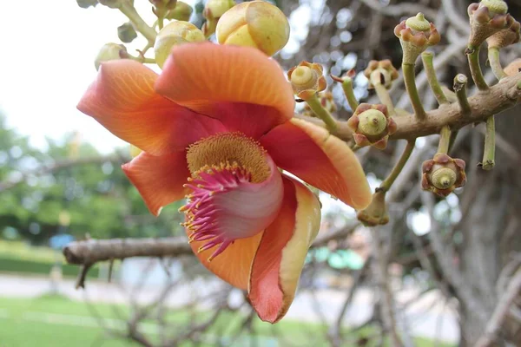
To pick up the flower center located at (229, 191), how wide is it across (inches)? 1.3 in
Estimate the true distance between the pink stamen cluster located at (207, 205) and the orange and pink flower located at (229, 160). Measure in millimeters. 24 mm
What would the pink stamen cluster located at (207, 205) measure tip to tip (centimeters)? 3.2 cm
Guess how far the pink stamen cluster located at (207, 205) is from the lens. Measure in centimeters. 26.6 cm
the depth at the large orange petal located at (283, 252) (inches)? 10.2 in
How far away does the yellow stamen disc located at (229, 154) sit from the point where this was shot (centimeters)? 28.4 cm
